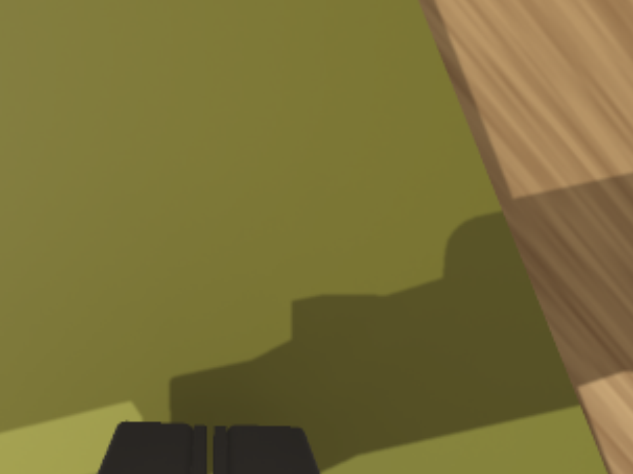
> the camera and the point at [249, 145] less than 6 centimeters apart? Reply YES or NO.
NO
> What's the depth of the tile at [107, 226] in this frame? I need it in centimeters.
9.5 centimeters
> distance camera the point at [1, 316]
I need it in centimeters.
9.7 centimeters
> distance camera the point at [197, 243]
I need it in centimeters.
9.7 centimeters
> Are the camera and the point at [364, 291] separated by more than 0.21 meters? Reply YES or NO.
NO
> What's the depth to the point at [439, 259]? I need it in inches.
4.1 inches
